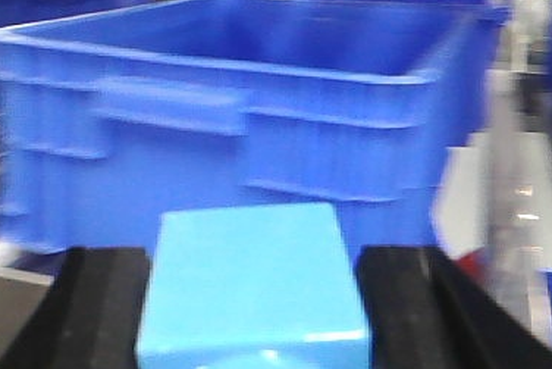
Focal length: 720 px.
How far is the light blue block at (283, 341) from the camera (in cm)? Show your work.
Physical size ≈ 3.0 cm
Edge pixels: (138, 341), (369, 341)
Apparent size = 369 - 138 = 231 px
Depth = focal length × physical size / apparent size = 720 × 3.0 / 231 = 9.4 cm
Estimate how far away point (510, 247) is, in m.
0.562
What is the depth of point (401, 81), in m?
0.427
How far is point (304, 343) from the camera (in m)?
0.095
